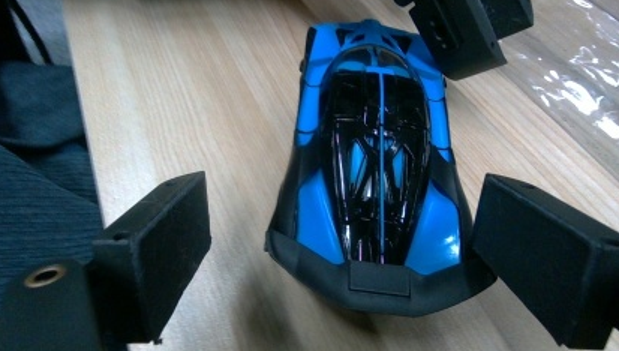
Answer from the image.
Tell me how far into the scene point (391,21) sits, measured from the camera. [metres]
0.204
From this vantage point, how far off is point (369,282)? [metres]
0.095
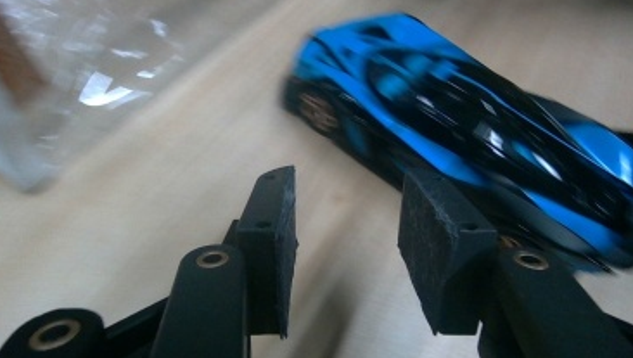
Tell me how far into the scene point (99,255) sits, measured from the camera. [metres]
0.127
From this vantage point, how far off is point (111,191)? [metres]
0.141
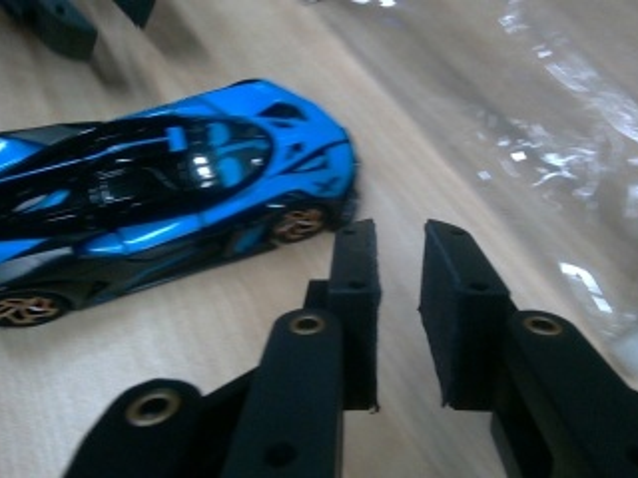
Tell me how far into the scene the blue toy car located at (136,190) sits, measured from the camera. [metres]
0.145
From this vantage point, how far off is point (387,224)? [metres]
0.168
